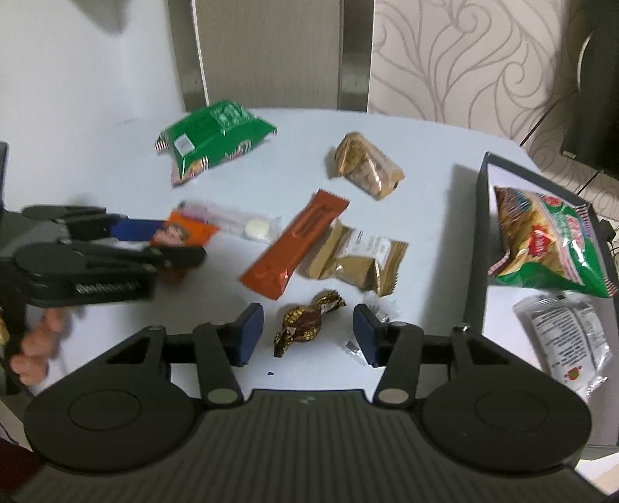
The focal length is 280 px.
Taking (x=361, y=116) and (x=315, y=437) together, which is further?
(x=361, y=116)

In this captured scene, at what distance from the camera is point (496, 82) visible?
43.0 cm

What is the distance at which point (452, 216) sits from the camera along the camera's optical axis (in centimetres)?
26.3

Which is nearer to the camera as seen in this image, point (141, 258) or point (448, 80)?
point (141, 258)

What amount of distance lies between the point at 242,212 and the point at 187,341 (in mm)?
196

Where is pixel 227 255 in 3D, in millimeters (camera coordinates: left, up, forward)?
(65, -11, 230)

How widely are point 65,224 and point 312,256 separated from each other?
0.20 meters

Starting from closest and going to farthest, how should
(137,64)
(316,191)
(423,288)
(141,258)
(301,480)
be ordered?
1. (301,480)
2. (141,258)
3. (423,288)
4. (316,191)
5. (137,64)

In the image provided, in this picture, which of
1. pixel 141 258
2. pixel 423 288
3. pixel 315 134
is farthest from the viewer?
pixel 315 134

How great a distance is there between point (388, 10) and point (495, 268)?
48.8 cm

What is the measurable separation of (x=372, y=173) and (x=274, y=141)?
0.15 m

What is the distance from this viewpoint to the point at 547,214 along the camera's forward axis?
16.5cm

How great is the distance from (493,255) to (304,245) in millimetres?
148

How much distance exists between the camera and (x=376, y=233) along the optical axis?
0.25 meters

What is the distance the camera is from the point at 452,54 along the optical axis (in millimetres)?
420

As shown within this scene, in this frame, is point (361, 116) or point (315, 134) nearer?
point (315, 134)

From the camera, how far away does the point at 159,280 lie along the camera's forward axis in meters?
0.21

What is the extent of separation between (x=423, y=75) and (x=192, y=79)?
1.520 feet

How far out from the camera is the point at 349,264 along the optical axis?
0.19 metres

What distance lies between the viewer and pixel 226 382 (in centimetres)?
6.1

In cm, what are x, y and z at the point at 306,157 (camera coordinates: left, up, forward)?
(0.1, 10.1, 33.3)

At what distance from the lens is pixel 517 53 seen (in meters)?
0.37

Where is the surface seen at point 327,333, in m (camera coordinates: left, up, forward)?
(-0.013, -0.059, 0.184)
